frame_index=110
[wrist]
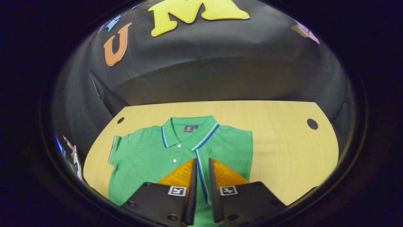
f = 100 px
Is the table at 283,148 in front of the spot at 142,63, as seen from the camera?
yes
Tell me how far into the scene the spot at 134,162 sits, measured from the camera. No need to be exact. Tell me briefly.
Close to 212mm.
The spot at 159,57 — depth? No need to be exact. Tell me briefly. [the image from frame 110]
Depth: 287mm.
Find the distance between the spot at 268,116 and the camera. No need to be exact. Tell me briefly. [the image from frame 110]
Roughly 271mm.
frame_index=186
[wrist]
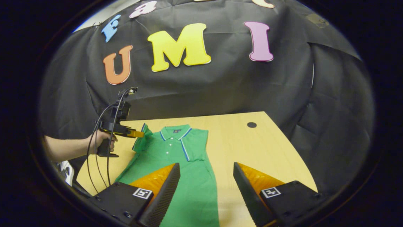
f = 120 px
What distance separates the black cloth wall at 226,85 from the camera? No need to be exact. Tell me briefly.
614mm or so.
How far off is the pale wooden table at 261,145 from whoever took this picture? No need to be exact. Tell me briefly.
Maybe 425mm.
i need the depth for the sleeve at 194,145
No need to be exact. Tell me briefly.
It's about 482mm away.
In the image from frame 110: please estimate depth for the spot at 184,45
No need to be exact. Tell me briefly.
The depth is 244mm.
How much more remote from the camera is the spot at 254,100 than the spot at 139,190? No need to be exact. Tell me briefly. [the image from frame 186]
The gap is 594mm.
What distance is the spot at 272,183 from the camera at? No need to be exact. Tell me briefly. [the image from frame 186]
71mm, roughly.
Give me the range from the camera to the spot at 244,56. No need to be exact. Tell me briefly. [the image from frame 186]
About 514mm.
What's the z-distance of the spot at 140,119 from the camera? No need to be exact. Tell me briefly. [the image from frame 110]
The camera is 390mm from the spot at 140,119.
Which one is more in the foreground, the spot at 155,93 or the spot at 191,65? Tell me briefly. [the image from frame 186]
The spot at 191,65 is nearer.
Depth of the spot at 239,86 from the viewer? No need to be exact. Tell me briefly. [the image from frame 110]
Roughly 322mm.
